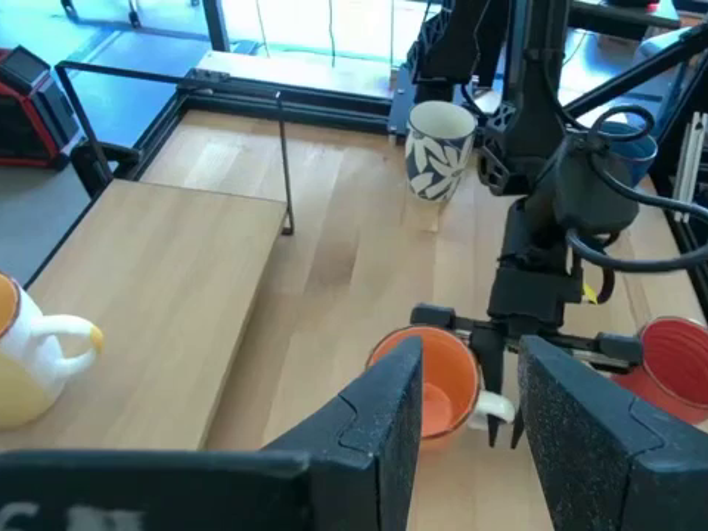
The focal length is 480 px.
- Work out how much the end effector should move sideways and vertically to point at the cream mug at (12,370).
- 277 millimetres to the left / 110 millimetres down.
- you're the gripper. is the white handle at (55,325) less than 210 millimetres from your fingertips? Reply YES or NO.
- NO.
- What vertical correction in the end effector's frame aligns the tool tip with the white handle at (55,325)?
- 88 millimetres down.
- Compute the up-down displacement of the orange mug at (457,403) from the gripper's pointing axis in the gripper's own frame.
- 163 millimetres down.
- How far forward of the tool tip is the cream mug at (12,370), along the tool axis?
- About 167 millimetres.
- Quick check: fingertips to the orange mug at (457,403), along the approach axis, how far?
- About 210 millimetres.
